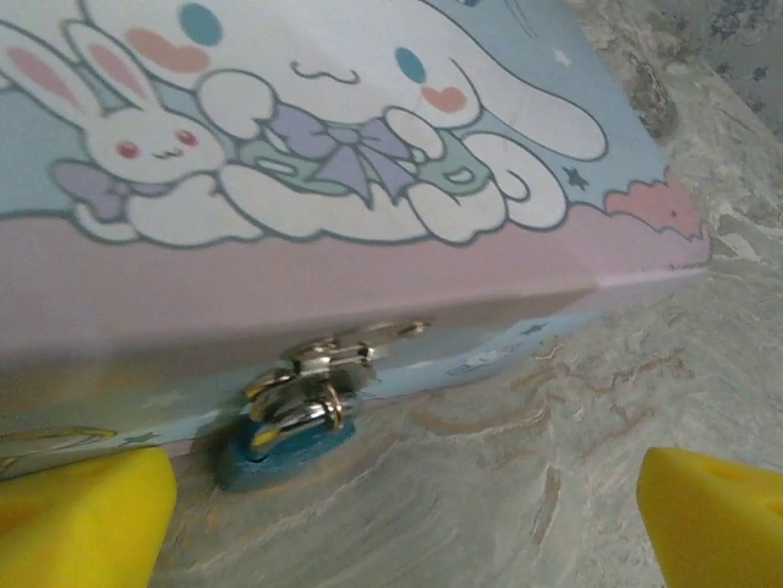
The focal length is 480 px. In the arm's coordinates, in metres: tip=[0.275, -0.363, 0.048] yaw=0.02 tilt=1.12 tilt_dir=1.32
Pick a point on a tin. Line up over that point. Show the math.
Tin: at (368, 283)
Spot straight below the gripper: (336, 500)
Gap right in the picture ≈ -0.027 m, ignoring height (the point only appears right of the landing spot because of the viewpoint)
Gap up in the picture ≈ 0.010 m
Picture right, in the arm's axes = (cos(yaw), sin(yaw)) = (cos(0.02), sin(0.02)) = (1.000, 0.020)
Picture up, in the arm's axes = (-sin(yaw), cos(yaw)) = (-0.020, 1.000)
Move = gap right × picture right + gap up × picture up = -0.027 × (1.000, 0.020) + 0.010 × (-0.020, 1.000) = (-0.027, 0.009) m
Target = tip + move = (0.275, -0.363) + (-0.027, 0.009) = (0.248, -0.354) m
Length of the move = √((-0.027)² + 0.009²) = 0.028 m
Lined up before moving (within 0.02 m)? 0.028 ≥ 0.02, so no
